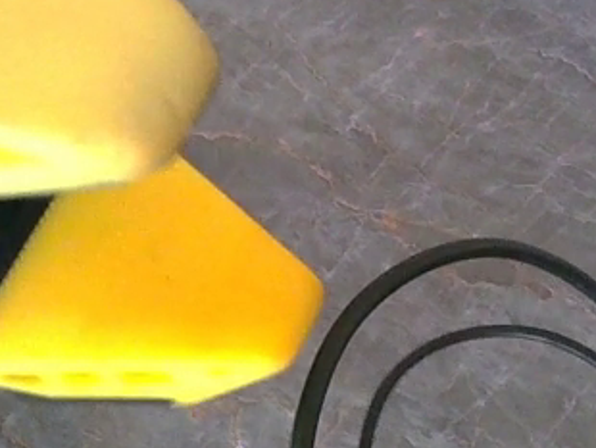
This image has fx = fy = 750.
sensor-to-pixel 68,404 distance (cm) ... 29.1
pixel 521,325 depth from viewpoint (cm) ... 24.6
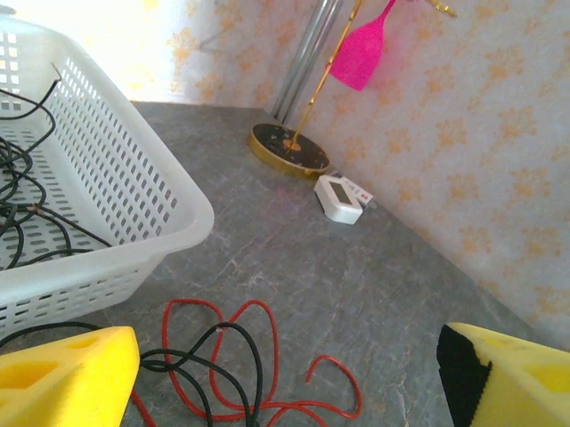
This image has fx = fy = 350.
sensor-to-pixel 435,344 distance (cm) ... 39.8
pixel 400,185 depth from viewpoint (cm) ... 66.9
